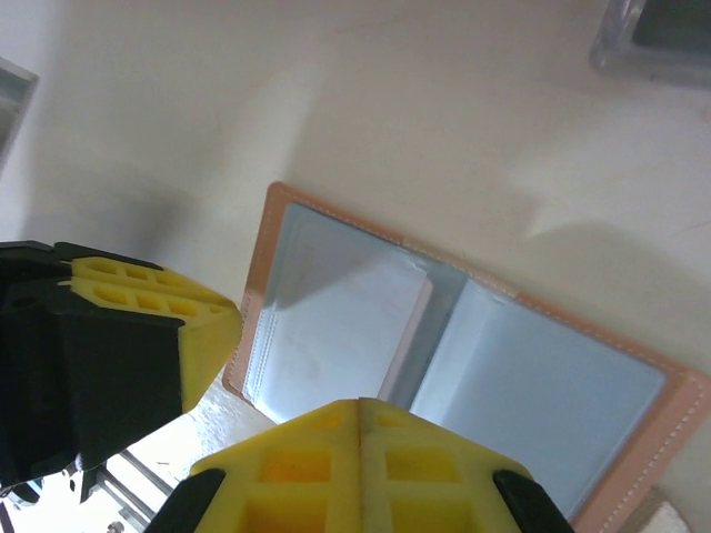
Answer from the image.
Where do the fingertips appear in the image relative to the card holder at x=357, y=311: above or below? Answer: below
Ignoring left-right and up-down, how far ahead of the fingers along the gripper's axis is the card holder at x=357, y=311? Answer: 2.7 inches
